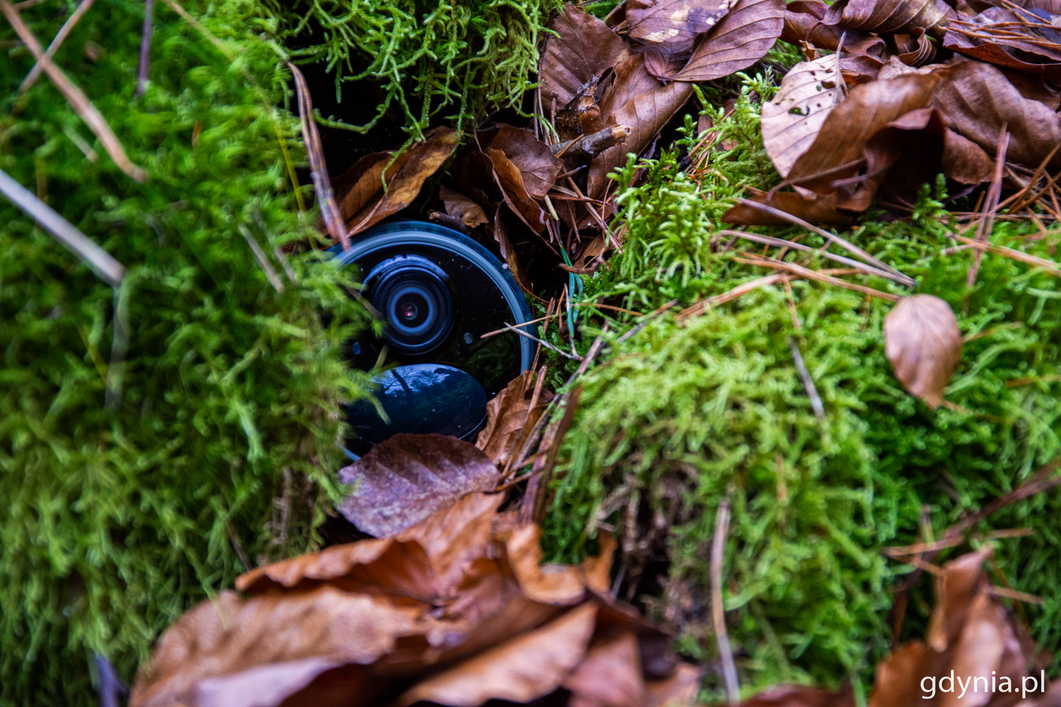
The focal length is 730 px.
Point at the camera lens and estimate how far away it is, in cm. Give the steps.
Location: (412, 303)
Edge pixels: (395, 258), (429, 351)
Size in pixels = √((429 − 395)² + (351 − 258)²) = 99 px
Real size ≈ 3.8 cm
Depth = focal length × real size / size in pixels = 730 × 3.8 / 99 = 28.0 cm
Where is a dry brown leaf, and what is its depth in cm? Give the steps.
Location: (412, 481)
Edge pixels: (340, 505), (488, 458)
Size in pixels = √((488 − 340)² + (505 − 458)²) = 155 px
Real size ≈ 5.2 cm
Depth = focal length × real size / size in pixels = 730 × 5.2 / 155 = 24.5 cm
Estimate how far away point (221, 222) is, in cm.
19.0
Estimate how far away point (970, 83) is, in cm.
24.3
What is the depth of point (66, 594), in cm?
18.2
